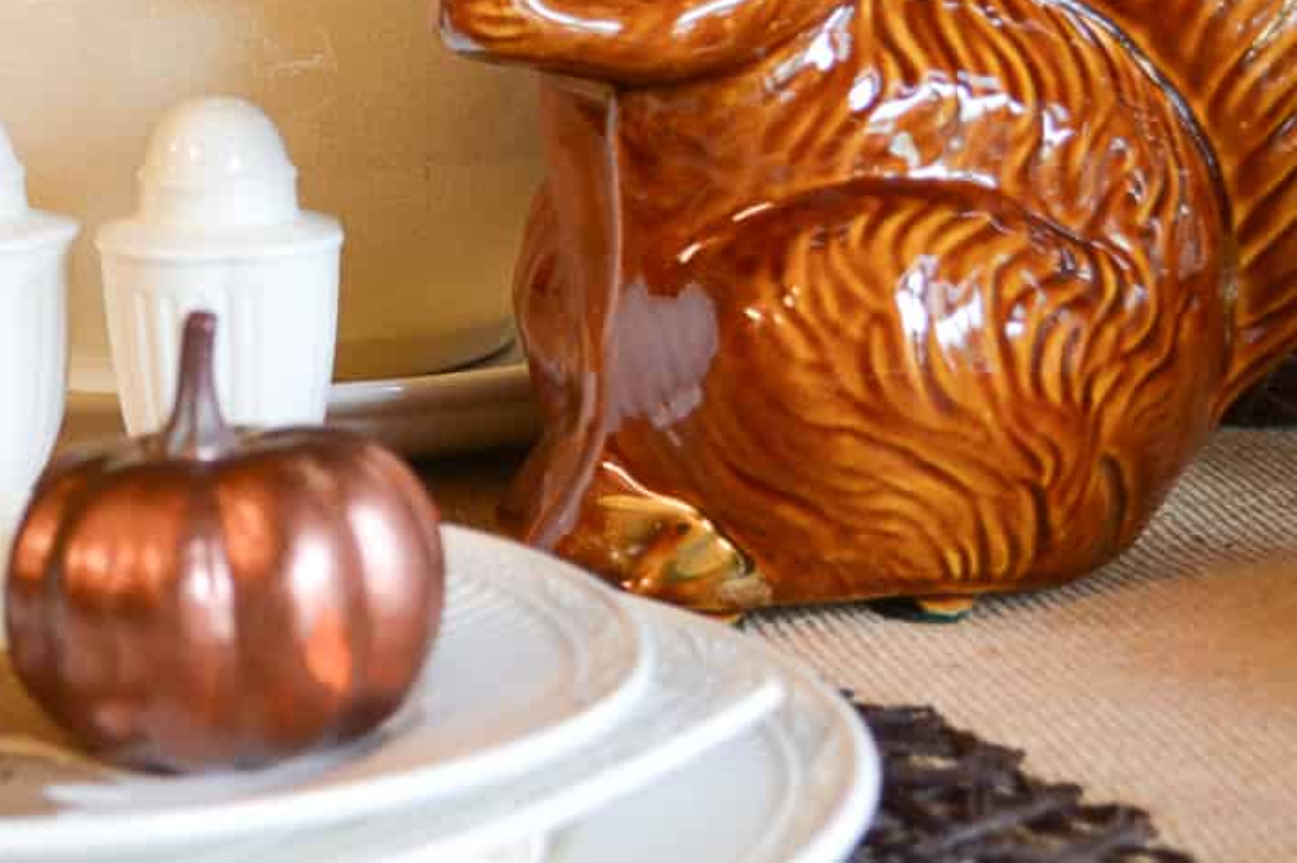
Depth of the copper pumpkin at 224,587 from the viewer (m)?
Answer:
0.652m
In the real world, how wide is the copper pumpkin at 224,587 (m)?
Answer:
0.068m
